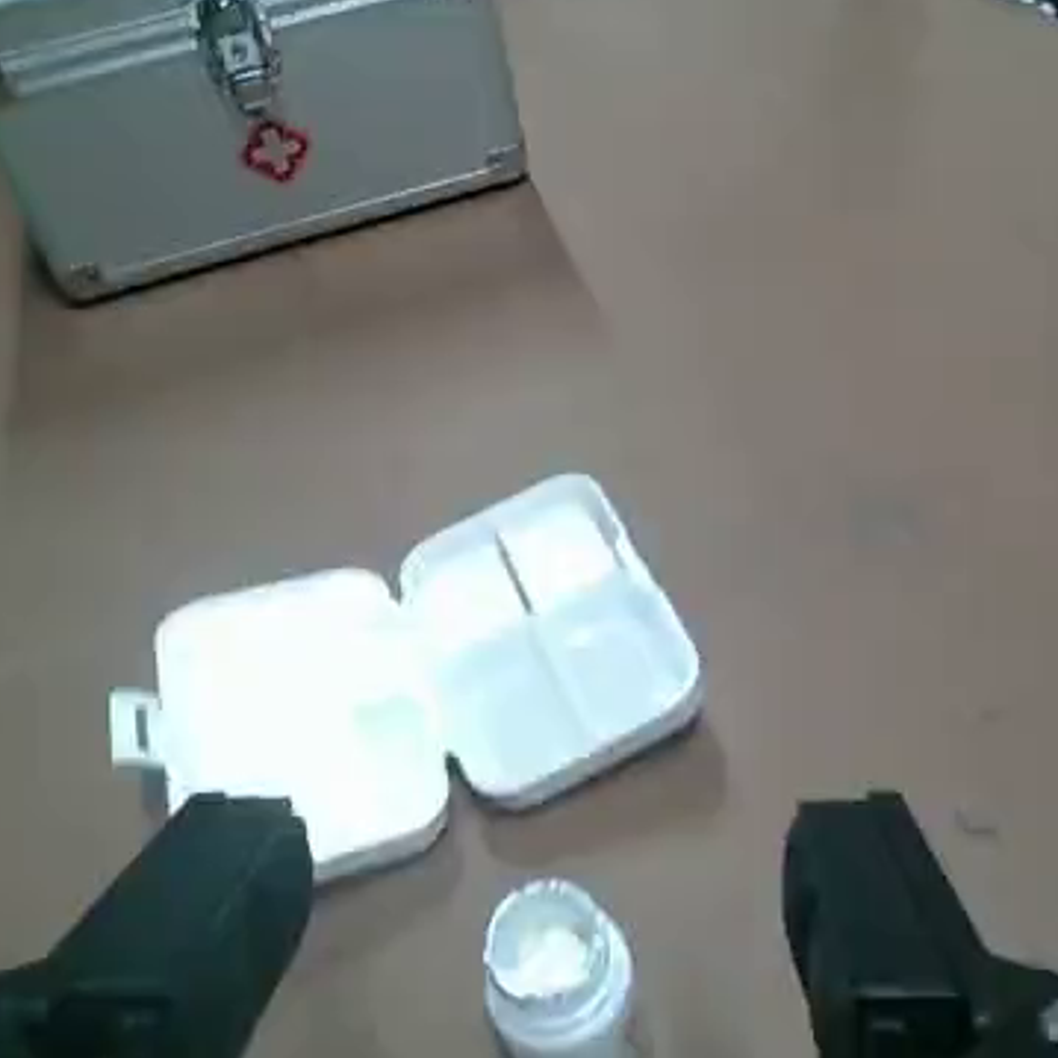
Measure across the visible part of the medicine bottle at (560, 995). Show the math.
Actual span ≈ 3.3 cm
Edges: (484, 1001), (634, 991)
Span in the image = √((634 − 484)² + (1001 − 991)²) = 150 px
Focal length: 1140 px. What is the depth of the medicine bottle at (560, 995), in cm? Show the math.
Distance from the camera = focal length × actual span / span in the image = 1140 × 3.3 / 150 = 25.1 cm
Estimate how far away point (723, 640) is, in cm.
36.8
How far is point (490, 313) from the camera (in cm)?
52.7
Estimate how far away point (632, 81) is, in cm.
69.9
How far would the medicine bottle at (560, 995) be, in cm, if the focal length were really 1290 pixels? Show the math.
Distance from the camera = focal length × actual span / span in the image = 1290 × 3.3 / 150 = 28.4 cm
